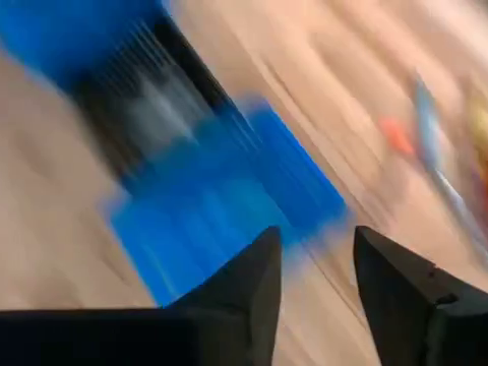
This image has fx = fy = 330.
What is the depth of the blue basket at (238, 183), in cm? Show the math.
Actual size: about 15.2 cm
Edges: (128, 252), (305, 151)
Size in pixels = sqrt((305 - 128)^2 + (252 - 151)^2) = 204 px
Depth = focal length * actual size / size in pixels = 330 * 15.2 / 204 = 24.6 cm
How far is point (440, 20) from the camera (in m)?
0.326
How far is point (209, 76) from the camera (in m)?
0.325
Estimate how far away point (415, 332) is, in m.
0.065
